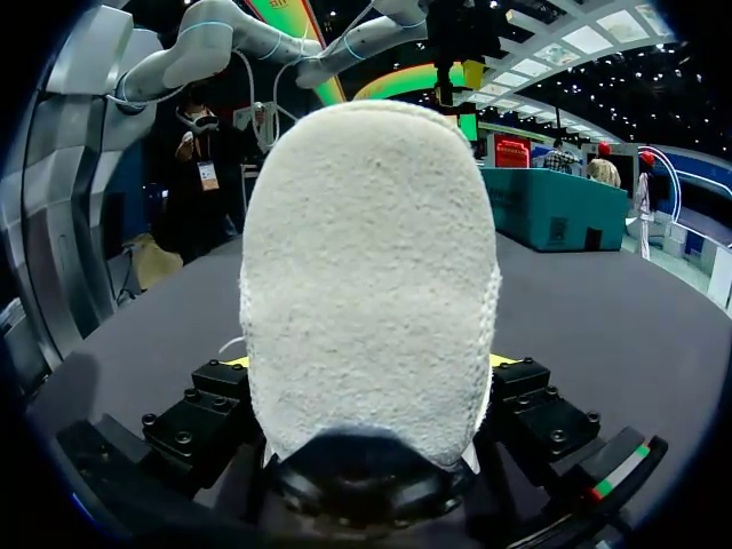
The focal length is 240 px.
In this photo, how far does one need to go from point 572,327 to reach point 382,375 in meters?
0.205

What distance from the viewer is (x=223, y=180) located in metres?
1.112

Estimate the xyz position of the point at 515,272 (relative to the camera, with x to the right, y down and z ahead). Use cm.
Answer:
(18.5, 1.2, 27.2)

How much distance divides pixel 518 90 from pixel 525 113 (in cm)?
90.3

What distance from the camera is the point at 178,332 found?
0.541ft

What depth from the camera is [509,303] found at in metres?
0.205

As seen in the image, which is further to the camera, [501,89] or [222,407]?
[501,89]

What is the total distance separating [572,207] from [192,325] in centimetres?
55.6

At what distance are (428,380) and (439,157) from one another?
5.1 cm

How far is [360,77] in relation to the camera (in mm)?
5779

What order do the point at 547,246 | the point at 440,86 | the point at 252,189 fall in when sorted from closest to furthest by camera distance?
the point at 440,86 → the point at 547,246 → the point at 252,189

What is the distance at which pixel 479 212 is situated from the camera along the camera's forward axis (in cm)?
5.3

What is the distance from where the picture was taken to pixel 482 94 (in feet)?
18.961

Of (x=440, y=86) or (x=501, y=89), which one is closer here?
(x=440, y=86)

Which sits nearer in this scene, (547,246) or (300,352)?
(300,352)

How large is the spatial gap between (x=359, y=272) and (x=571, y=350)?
0.185 meters

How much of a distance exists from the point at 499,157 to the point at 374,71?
4571mm

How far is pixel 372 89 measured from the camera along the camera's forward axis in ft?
19.575

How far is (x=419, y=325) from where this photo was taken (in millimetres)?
49

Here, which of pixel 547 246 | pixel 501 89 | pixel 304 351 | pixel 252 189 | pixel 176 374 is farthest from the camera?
pixel 501 89

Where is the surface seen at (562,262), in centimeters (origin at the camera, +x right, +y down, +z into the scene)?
(29.9, -0.1, 29.4)

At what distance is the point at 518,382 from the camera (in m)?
0.062

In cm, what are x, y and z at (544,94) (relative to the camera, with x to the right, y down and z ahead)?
(535.1, -519.7, 461.2)
